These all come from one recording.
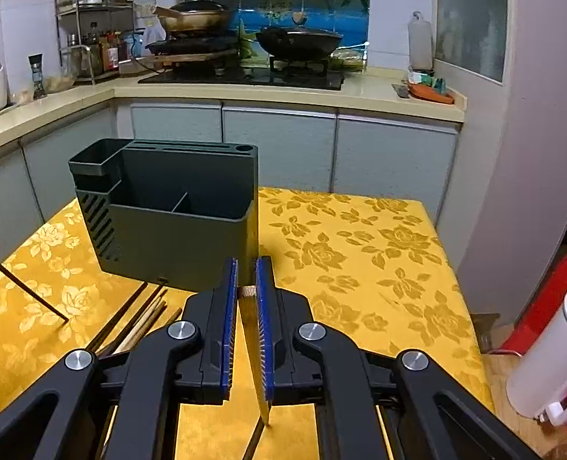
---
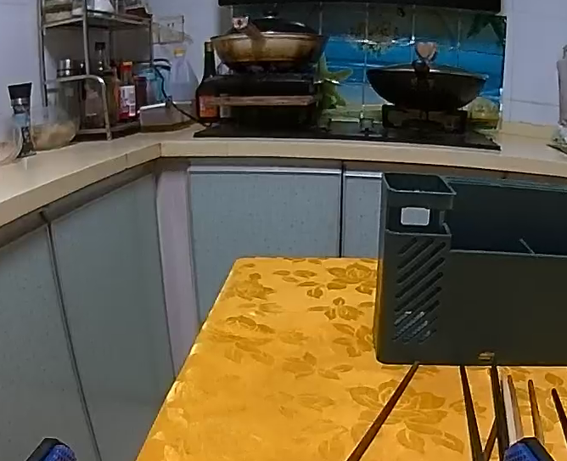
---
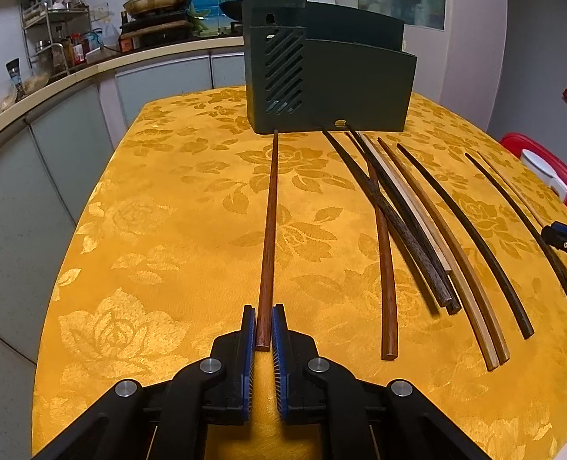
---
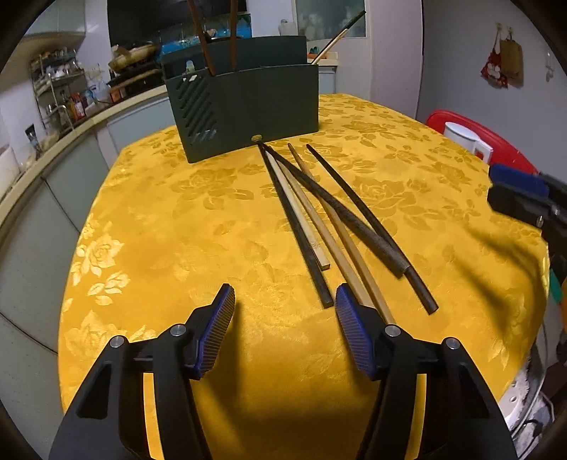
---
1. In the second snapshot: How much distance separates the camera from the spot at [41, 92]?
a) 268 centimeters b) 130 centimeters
b
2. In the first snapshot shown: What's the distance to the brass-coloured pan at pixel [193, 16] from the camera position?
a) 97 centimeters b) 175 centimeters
a
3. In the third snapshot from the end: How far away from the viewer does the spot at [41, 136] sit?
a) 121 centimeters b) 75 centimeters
a
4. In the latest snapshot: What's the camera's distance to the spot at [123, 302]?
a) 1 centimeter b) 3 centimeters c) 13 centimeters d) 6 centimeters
c
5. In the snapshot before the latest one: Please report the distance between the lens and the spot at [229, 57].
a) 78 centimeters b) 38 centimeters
a
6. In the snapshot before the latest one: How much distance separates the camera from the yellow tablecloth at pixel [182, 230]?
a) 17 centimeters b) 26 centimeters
a
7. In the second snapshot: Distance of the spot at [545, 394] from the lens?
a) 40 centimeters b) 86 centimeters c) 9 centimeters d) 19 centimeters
a
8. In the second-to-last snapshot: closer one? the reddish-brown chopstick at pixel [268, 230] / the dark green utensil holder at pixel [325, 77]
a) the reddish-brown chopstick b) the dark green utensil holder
a
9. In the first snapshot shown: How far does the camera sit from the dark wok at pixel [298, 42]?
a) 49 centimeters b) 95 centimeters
b
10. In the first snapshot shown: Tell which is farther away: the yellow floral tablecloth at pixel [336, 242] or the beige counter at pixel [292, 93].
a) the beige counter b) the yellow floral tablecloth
a
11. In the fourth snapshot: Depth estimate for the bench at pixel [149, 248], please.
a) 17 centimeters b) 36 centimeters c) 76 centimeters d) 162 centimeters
a
